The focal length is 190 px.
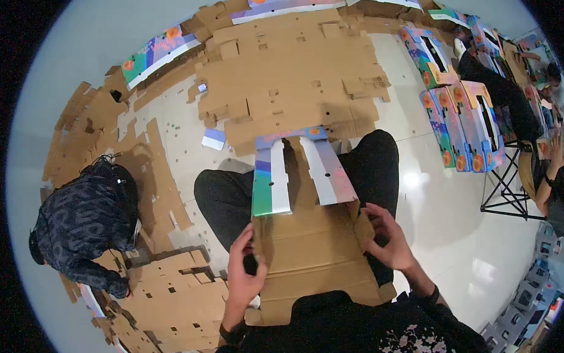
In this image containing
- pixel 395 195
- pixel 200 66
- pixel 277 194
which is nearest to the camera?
pixel 277 194

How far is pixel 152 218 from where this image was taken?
82.7 cm

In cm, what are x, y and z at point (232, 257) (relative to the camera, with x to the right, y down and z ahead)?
(-10.2, 16.2, 35.0)

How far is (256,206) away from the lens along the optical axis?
0.43 metres

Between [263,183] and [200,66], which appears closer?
[263,183]

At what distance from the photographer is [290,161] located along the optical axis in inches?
26.75

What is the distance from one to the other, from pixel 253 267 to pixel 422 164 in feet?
2.80

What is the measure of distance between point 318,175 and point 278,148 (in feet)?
0.63

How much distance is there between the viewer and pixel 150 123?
829 millimetres

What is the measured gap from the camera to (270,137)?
26.73 inches

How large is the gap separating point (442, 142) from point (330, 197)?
76.6cm

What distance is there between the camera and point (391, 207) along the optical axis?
48.7cm

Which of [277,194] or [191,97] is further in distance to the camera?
[191,97]

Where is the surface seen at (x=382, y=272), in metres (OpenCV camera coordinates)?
(0.253, 0.244, 0.389)

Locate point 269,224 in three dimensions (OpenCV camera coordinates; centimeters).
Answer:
(-3.5, 12.5, 48.9)

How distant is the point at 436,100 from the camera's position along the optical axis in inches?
24.63

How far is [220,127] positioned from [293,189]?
17.41 inches

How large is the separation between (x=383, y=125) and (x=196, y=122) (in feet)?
2.77

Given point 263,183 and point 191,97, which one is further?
point 191,97

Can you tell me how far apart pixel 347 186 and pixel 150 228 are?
0.99 metres

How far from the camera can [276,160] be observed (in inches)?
21.84

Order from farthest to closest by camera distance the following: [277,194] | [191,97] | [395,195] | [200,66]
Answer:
[191,97], [200,66], [395,195], [277,194]

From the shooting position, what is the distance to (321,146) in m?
0.59
